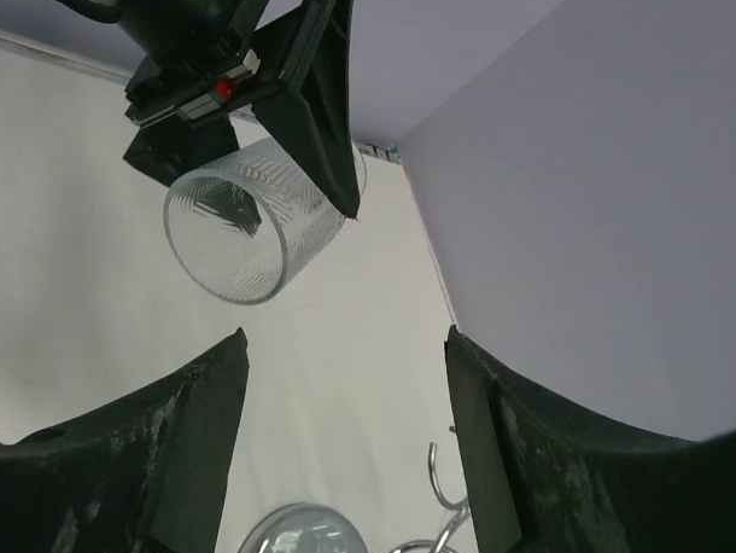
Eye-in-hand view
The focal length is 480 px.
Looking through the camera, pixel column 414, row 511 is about 0.54 m away.
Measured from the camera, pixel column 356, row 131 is 0.79 m away.
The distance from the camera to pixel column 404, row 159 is 0.85 m.
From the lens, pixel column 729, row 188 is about 0.50 m away.
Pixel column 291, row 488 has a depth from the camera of 0.45 m.
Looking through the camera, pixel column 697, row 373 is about 0.51 m away.
